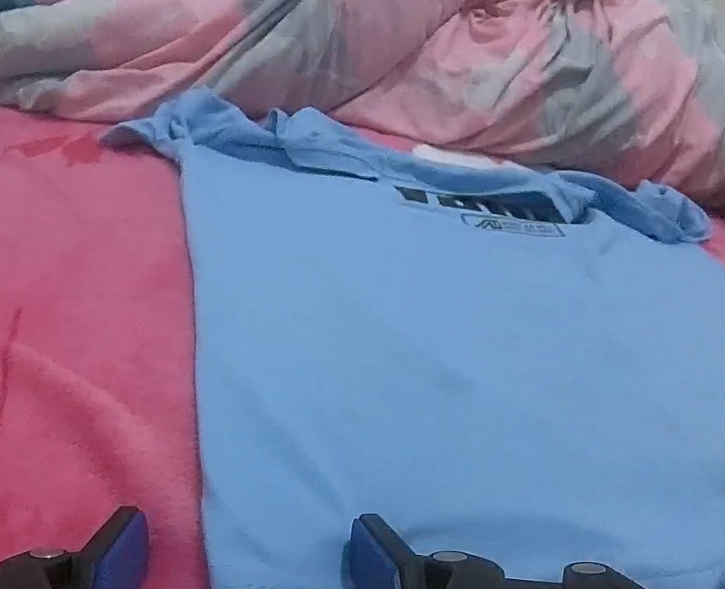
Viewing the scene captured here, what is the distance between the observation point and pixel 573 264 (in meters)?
0.402

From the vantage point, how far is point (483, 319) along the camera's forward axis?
29.2 cm

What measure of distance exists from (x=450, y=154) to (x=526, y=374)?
403 mm

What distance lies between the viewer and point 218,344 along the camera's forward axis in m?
0.219

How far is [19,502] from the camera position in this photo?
138mm

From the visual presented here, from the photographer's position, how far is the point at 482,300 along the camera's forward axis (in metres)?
0.311

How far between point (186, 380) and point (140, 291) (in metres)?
0.067

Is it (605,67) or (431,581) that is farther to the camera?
(605,67)

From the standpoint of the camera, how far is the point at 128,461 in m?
0.161

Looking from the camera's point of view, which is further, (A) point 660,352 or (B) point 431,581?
(A) point 660,352

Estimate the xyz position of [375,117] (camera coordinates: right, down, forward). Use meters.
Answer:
(0.017, -0.179, 0.628)

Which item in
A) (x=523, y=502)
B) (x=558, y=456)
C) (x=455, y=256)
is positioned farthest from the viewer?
(x=455, y=256)

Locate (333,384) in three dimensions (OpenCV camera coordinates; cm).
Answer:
(-1.0, 3.1, 21.5)

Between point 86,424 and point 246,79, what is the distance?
1.427ft

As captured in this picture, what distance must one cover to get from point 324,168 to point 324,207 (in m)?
0.093

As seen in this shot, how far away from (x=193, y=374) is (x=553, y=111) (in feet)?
1.785

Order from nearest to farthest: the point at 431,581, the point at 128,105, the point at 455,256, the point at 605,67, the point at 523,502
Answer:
the point at 431,581 < the point at 523,502 < the point at 455,256 < the point at 128,105 < the point at 605,67

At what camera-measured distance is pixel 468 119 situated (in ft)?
2.048

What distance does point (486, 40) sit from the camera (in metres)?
0.671

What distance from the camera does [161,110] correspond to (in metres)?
0.486

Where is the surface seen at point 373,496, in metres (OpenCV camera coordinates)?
(0.004, 0.056, 0.172)

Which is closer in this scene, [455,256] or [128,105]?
[455,256]

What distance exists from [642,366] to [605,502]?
0.385 feet
